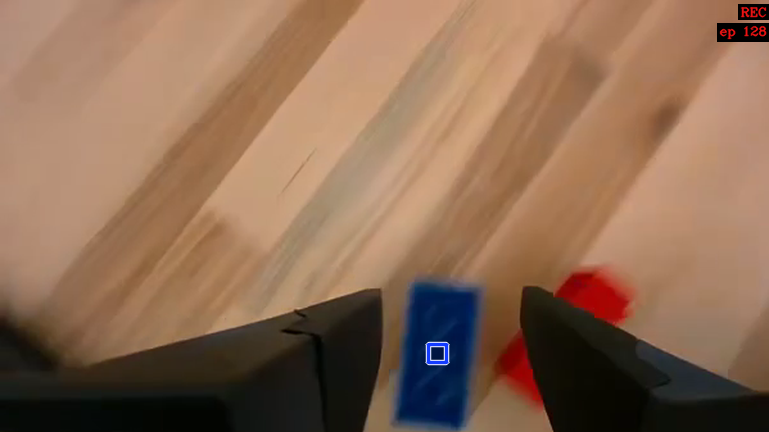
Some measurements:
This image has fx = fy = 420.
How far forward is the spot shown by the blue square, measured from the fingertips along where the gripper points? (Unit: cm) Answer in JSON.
{"result_cm": 6.6}
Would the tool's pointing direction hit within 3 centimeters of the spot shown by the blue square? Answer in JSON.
{"result": false}
